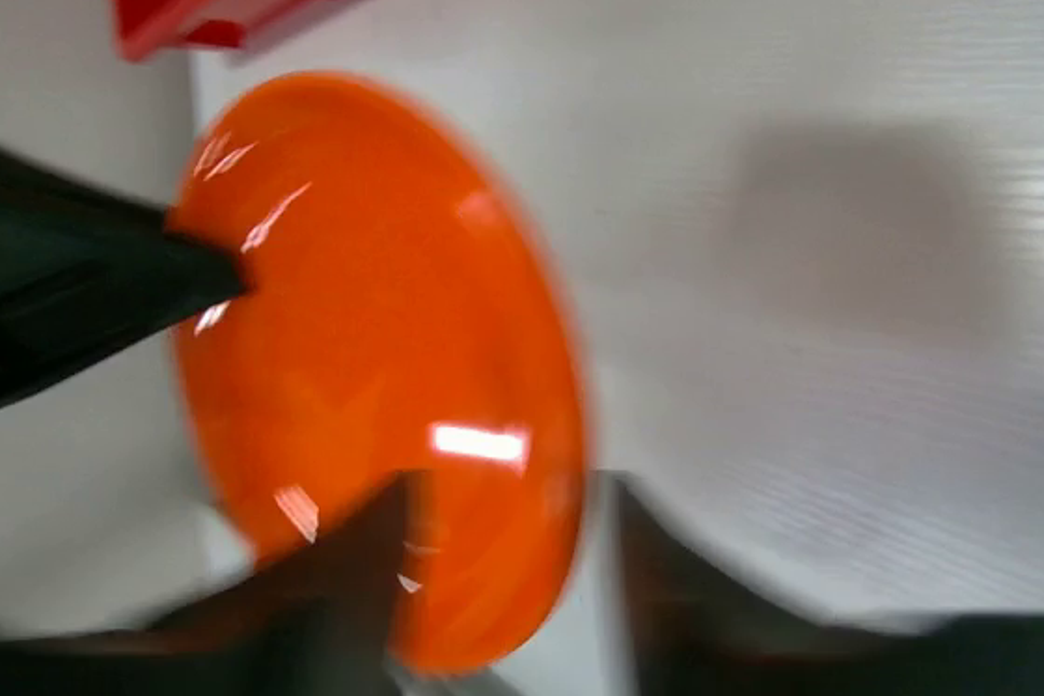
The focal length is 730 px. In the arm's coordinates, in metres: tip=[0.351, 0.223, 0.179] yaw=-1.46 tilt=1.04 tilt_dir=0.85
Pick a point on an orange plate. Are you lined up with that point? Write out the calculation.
Orange plate: at (396, 340)
Where the gripper would land if lowered straight down: (539, 478)
Gap right in the image ≈ -0.050 m
Gap up in the image ≈ 0.025 m
Image right, in the arm's axes = (cos(yaw), sin(yaw)) = (cos(-1.46), sin(-1.46)) = (0.111, -0.994)
Image up, in the arm's axes = (-sin(yaw), cos(yaw)) = (0.994, 0.111)
Move = gap right * image right + gap up * image up = -0.050 * (0.111, -0.994) + 0.025 * (0.994, 0.111) = (0.019, 0.052) m
Goal = tip + move = (0.351, 0.223) + (0.019, 0.052) = (0.370, 0.275) m
Length of the move = sqrt(0.019^2 + 0.052^2) = 0.055 m
Lined up (within 0.02 m)? 0.055 >= 0.02, so no
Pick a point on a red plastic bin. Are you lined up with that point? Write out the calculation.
Red plastic bin: at (220, 10)
Where the gripper would land if lowered straight down: (539, 478)
Gap right in the image ≈ -0.389 m
Gap up in the image ≈ 0.199 m
Image right, in the arm's axes = (cos(yaw), sin(yaw)) = (cos(-1.46), sin(-1.46)) = (0.111, -0.994)
Image up, in the arm's axes = (-sin(yaw), cos(yaw)) = (0.994, 0.111)
Move = gap right * image right + gap up * image up = -0.389 * (0.111, -0.994) + 0.199 * (0.994, 0.111) = (0.155, 0.409) m
Goal = tip + move = (0.351, 0.223) + (0.155, 0.409) = (0.506, 0.632) m
Length of the move = sqrt(0.155^2 + 0.409^2) = 0.437 m
Lined up (within 0.02 m)? 0.437 >= 0.02, so no
